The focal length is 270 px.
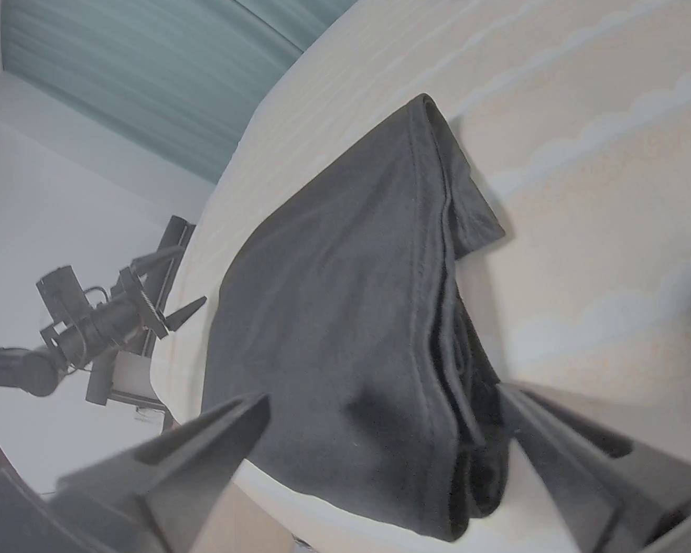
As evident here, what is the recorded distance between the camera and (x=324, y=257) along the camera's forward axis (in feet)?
0.59

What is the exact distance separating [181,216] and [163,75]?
1171 millimetres

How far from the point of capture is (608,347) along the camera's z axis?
6.3 cm

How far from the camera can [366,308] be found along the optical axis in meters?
0.14

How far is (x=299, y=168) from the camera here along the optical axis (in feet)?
1.09

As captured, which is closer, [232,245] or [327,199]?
[327,199]

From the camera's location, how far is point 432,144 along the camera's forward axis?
5.25 inches

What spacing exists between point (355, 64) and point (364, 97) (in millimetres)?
153

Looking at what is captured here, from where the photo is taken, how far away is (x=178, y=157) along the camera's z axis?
210.1cm

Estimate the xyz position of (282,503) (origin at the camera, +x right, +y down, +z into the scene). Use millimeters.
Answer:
(-46, 152, 153)

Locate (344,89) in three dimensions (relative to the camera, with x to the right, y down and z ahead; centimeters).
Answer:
(-0.7, -26.2, 33.5)

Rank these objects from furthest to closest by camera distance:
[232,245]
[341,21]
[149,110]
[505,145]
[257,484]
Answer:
1. [149,110]
2. [341,21]
3. [232,245]
4. [257,484]
5. [505,145]

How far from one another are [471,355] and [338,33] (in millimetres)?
927

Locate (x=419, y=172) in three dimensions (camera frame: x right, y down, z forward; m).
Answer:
(0.039, -0.056, 0.137)

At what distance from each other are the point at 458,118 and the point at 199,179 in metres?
2.75

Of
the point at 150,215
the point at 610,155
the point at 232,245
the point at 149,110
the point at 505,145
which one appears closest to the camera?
the point at 610,155

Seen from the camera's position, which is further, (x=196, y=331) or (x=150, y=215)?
(x=150, y=215)

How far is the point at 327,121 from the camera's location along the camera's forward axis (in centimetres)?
32.5

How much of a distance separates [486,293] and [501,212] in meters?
0.04

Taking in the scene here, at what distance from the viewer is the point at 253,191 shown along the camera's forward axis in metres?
0.48

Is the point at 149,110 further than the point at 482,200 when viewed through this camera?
Yes

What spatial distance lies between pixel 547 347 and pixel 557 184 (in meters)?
0.07

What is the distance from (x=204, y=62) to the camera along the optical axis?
1.30m
